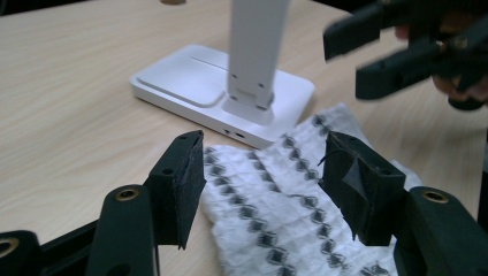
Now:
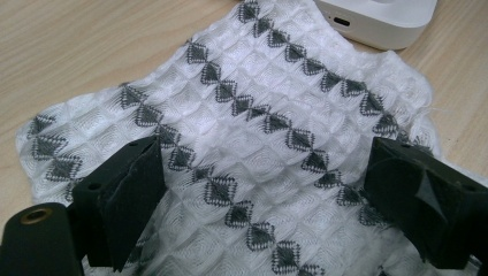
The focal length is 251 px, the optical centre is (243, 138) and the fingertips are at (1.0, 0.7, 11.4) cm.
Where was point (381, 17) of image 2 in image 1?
[259, 135]
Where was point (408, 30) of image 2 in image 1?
[271, 142]
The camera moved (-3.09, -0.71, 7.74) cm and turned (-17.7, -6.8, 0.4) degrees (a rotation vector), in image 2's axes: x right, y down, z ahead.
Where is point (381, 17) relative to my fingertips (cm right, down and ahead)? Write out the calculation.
In image 1: (259, 135)
Lens distortion: small
Corrected for the turn = (259, 135) rotated by (17.7, 6.8, -0.4) degrees = (291, 54)
Shift in x = 291 - 381 = -90 px
Pixels from centre = 291 - 243 = 48 px
Depth = (focal length × move right - pixels from centre × move ahead) / shift = (251 × (-3.09) - 48 × 7.74) / (-90) = (-775.59 - 371.52) / (-90) = -1147.11 / (-90) = 12.7 cm
Right of the camera = (x - centre x) × depth / focal length = (381 - 243) × 12.7 / 251 = 7.0 cm
Down from the camera = (y - centre y) × depth / focal length = (17 - 138) × 12.7 / 251 = -6.1 cm
Offset = (right, down, depth) - fingertips = (7.0, -6.1, 12.7) - (1.0, 0.7, 11.4) = (6.0, -6.8, 1.3) cm
Between the fingers? no
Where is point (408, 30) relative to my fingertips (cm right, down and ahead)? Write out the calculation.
In image 1: (271, 142)
Lens distortion: small
Corrected for the turn = (271, 142) rotated by (17.7, 6.8, -0.4) degrees = (304, 61)
Shift in x = 304 - 408 = -104 px
Pixels from centre = 304 - 243 = 61 px
Depth = (focal length × move right - pixels from centre × move ahead) / shift = (251 × (-3.09) - 61 × 7.74) / (-104) = (-775.59 - 472.14) / (-104) = -1247.73 / (-104) = 12.0 cm
Right of the camera = (x - centre x) × depth / focal length = (408 - 243) × 12.0 / 251 = 7.9 cm
Down from the camera = (y - centre y) × depth / focal length = (30 - 138) × 12.0 / 251 = -5.2 cm
Offset = (right, down, depth) - fingertips = (7.9, -5.2, 12.0) - (1.0, 0.7, 11.4) = (6.9, -5.9, 0.6) cm
Between the fingers? no
